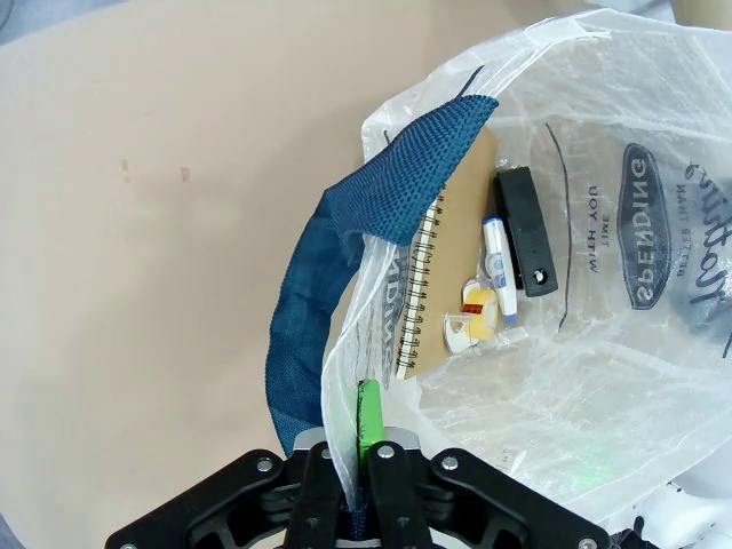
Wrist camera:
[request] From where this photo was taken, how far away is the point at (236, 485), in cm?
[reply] 8.6 centimeters.
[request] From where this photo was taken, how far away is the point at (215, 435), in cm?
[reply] 36.6 centimeters.
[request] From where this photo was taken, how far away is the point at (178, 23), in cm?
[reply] 30.2 centimeters.
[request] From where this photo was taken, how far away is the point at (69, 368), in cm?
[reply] 32.3 centimeters.
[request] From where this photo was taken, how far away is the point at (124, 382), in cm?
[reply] 33.8 centimeters.
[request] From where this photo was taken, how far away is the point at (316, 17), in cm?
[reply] 33.0 centimeters.
